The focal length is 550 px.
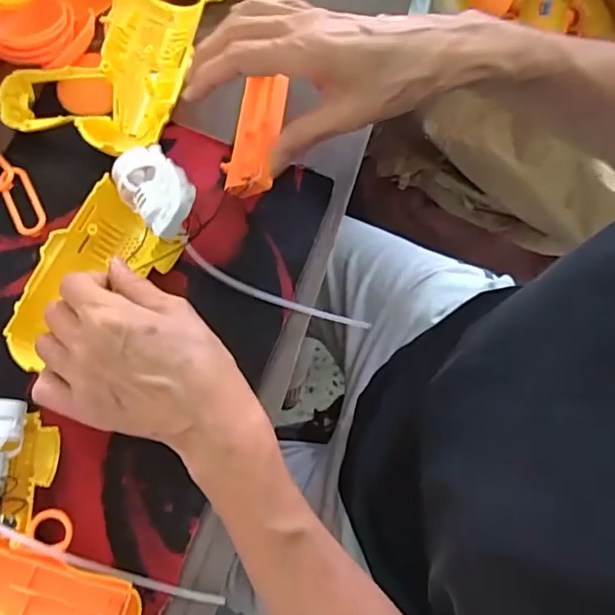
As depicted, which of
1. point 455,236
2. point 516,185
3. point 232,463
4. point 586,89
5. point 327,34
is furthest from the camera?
point 455,236

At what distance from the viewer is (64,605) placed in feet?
0.961

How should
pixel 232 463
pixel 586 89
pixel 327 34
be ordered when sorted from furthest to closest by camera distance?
pixel 586 89 → pixel 327 34 → pixel 232 463

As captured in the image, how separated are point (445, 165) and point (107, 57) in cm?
44.5

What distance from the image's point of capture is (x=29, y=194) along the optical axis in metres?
0.363

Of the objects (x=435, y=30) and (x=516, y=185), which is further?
(x=516, y=185)

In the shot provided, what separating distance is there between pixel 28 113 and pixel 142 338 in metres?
0.213

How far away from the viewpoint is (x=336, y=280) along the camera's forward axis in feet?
1.917

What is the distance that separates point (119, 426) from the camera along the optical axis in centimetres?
29.0

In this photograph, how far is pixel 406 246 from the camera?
60.3cm

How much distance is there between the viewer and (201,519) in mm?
329

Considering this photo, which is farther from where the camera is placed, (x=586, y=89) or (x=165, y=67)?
(x=165, y=67)

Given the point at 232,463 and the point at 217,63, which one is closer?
the point at 232,463

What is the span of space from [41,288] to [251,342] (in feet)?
0.456

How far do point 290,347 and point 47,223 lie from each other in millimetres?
188

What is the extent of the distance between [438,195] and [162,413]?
0.537 metres

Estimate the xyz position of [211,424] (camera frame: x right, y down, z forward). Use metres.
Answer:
(-0.049, 0.059, 0.275)

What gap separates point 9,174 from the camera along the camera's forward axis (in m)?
0.362

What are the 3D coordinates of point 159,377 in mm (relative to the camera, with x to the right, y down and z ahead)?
(-76, 36, 274)

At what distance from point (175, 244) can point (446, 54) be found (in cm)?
19.0

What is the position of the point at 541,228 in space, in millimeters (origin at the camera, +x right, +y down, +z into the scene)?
(263, -90, 671)

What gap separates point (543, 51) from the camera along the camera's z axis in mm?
323

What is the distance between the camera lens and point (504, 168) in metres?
0.656
